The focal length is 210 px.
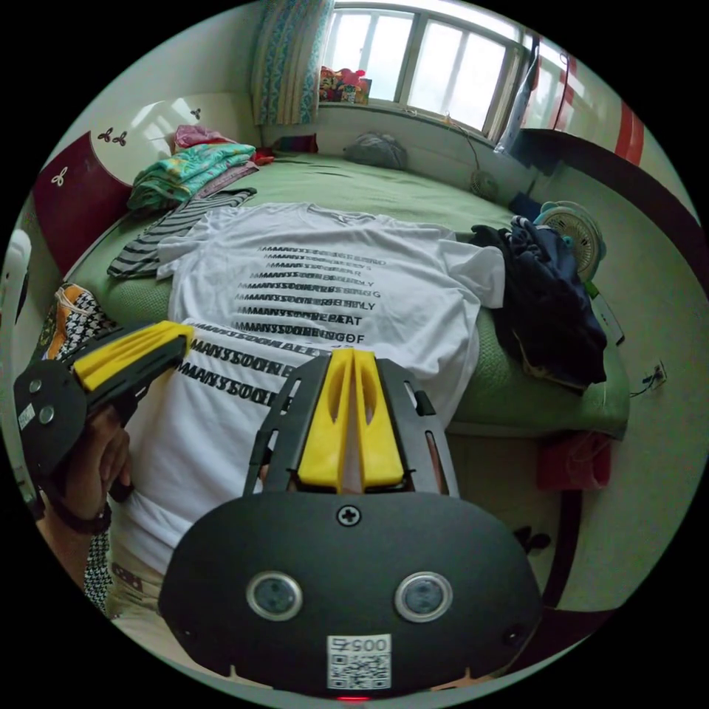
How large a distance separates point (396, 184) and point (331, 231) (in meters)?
0.689

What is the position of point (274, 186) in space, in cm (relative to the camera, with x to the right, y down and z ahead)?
(-28.3, -60.0, 53.3)

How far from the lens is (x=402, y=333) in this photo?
269mm

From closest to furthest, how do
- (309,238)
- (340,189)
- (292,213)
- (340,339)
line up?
(340,339) < (309,238) < (292,213) < (340,189)

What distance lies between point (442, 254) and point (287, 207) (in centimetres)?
39.5

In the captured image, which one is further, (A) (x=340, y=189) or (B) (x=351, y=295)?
(A) (x=340, y=189)

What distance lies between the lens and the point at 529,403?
0.277m

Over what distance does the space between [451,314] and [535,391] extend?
206mm

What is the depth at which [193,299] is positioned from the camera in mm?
277

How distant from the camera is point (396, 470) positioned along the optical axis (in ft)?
0.200

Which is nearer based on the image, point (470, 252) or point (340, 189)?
point (470, 252)

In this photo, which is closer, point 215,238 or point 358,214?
point 215,238

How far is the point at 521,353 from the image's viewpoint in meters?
0.260

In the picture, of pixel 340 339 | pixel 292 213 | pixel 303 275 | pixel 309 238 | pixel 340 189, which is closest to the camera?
pixel 340 339

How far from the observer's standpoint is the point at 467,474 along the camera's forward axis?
610mm

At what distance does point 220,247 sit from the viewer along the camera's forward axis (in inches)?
12.86

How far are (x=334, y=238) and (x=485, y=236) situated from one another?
0.313 metres

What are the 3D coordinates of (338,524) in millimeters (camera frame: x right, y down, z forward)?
(-4, 42, 43)

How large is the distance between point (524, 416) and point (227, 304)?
0.534 metres

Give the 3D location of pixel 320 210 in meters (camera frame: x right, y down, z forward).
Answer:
(-0.090, -0.374, 0.434)

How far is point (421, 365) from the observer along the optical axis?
0.776 feet

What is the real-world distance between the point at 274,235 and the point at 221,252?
0.113m

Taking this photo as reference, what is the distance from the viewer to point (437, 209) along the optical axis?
1.834ft
